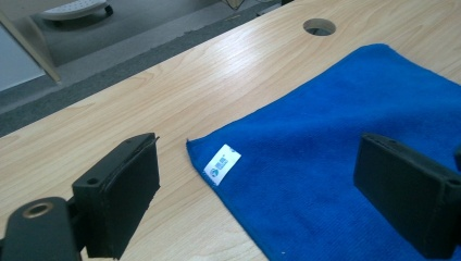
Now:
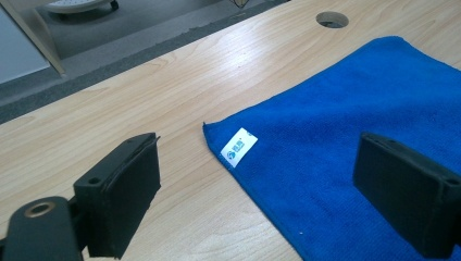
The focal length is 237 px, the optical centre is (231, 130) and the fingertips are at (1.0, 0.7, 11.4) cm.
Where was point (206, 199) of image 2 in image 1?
[190, 219]
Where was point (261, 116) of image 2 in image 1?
[245, 131]
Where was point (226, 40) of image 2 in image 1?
[213, 51]
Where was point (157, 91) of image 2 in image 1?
[142, 107]
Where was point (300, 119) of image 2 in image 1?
[284, 133]
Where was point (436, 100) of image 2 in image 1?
[421, 110]
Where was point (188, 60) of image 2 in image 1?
[175, 72]
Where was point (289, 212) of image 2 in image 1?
[272, 231]
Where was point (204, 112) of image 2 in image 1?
[189, 128]
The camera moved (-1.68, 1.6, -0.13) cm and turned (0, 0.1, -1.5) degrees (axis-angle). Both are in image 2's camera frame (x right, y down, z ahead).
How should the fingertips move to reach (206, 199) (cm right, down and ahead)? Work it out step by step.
Same point in image 1: (190, 219)
Lens distortion: small
With the camera's turn undone = (190, 219) rotated by (0, -0.1, 1.5) degrees = (187, 218)
Disparity in x = 187 - 206 = -19 px
Pixels from centre = 187 - 231 = -44 px
Depth = (focal length * move right - pixels from centre * move ahead) / disparity = (237 * (-1.68) - (-44) * (-0.13)) / (-19) = (-398.16 - 5.72) / (-19) = -403.88 / (-19) = 21.3 cm
Right of the camera = (x - centre x) * depth / focal length = (206 - 231) * 21.3 / 237 = -2.2 cm
Down from the camera = (y - centre y) * depth / focal length = (199 - 130) * 21.3 / 237 = 6.2 cm
Offset = (right, down, depth) - fingertips = (-2.2, 6.2, 21.3) - (1.0, 0.7, 11.4) = (-3.2, 5.5, 9.9) cm
Would the fingertips close on that exact spot? no
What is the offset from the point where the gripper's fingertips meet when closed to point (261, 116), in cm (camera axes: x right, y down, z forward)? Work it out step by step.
Same point in image 1: (245, 131)
Lens distortion: small
With the camera's turn undone = (245, 131) rotated by (0, -0.1, 1.5) degrees = (245, 131)
Disparity in x = 245 - 261 = -16 px
Pixels from centre = 245 - 231 = 14 px
Depth = (focal length * move right - pixels from centre * move ahead) / disparity = (237 * (-1.68) - 14 * (-0.13)) / (-16) = (-398.16 - (-1.82)) / (-16) = -396.34 / (-16) = 24.8 cm
Right of the camera = (x - centre x) * depth / focal length = (261 - 231) * 24.8 / 237 = 3.1 cm
Down from the camera = (y - centre y) * depth / focal length = (116 - 130) * 24.8 / 237 = -1.5 cm
Offset = (right, down, depth) - fingertips = (3.1, -1.5, 24.8) - (1.0, 0.7, 11.4) = (2.1, -2.2, 13.4) cm
Would the fingertips close on that exact spot? no
